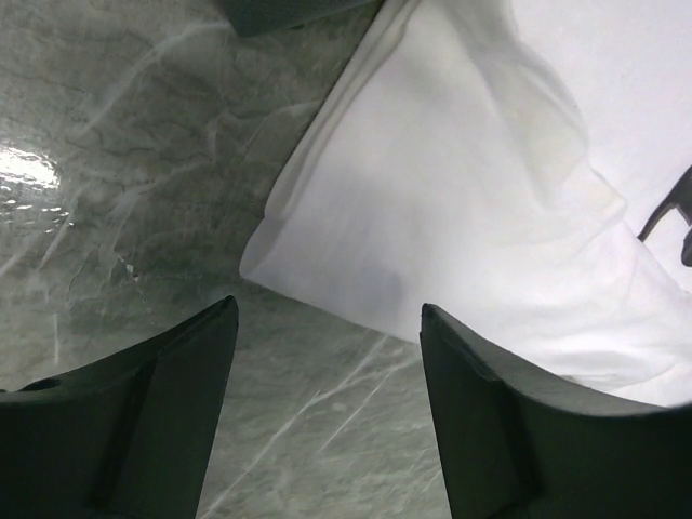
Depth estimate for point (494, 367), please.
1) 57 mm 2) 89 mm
2)
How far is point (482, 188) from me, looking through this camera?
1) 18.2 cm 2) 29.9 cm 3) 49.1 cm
1)
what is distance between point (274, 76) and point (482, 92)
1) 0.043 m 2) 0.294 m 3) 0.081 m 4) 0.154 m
3)
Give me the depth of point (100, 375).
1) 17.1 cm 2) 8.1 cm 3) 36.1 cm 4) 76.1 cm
2)
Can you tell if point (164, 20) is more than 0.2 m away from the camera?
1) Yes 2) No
2)
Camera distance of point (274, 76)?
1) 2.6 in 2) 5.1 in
2)
